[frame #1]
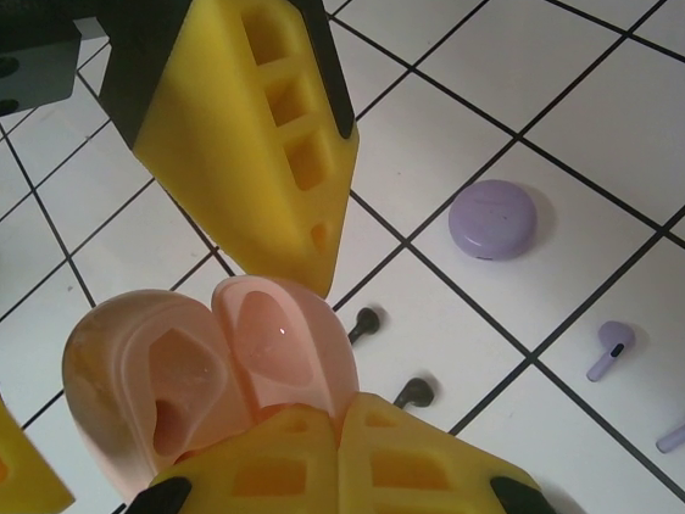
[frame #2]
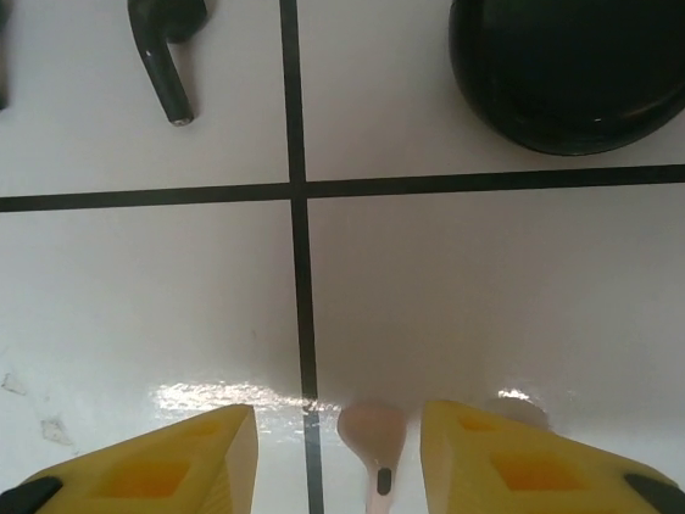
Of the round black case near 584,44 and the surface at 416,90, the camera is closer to the round black case near 584,44.
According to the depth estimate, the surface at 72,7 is 11.3 centimetres from the camera.
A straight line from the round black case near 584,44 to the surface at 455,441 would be 7.3 centimetres long.
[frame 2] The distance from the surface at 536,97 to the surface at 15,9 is 12.3 centimetres.
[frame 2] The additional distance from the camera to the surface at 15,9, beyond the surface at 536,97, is 2.4 centimetres.
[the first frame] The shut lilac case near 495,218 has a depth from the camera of 27.5 centimetres.
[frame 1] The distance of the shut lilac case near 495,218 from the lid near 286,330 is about 21.6 centimetres.
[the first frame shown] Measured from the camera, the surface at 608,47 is 31.6 centimetres away.
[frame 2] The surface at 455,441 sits 7.3 centimetres from the camera.
